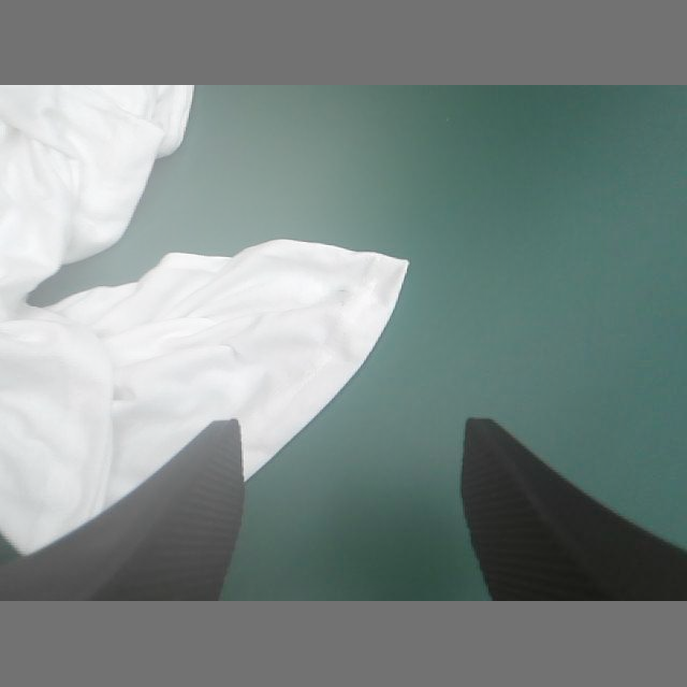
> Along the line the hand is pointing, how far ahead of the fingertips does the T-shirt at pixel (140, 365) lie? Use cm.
~13.3 cm
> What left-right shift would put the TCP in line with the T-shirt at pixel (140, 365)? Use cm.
Left: 10.1 cm
